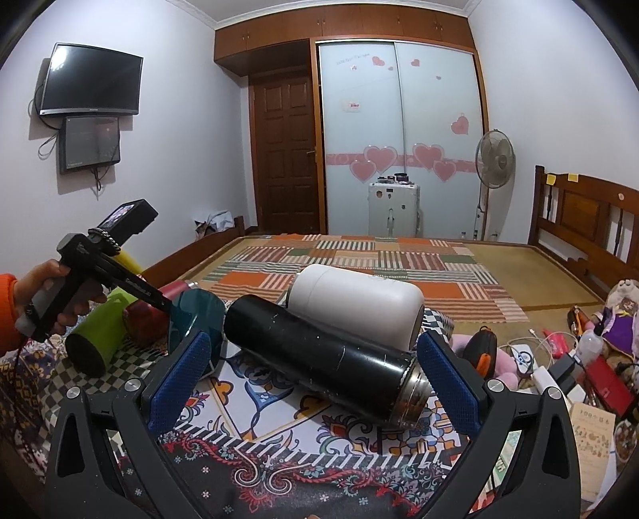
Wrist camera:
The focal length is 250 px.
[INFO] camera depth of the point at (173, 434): 149 millimetres
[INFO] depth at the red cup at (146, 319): 256 millimetres
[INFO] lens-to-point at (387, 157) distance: 1886 millimetres
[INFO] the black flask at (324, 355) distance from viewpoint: 178 millimetres
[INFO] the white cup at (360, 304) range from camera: 221 millimetres
